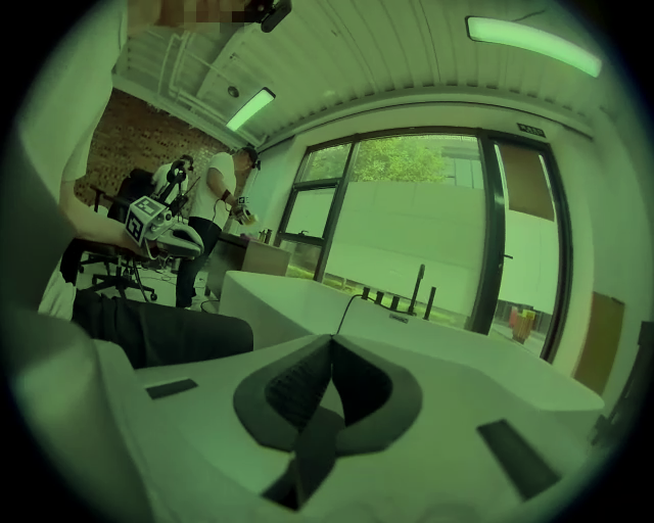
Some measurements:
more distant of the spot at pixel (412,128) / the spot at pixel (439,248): the spot at pixel (412,128)
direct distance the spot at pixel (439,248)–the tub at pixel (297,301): 1.29 metres
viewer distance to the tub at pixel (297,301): 1.07 metres
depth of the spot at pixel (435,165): 1.29 metres
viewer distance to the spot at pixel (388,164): 1.59 metres
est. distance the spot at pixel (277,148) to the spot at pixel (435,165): 2.62 metres
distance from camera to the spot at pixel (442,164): 1.25 metres
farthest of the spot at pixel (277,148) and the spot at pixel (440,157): the spot at pixel (277,148)
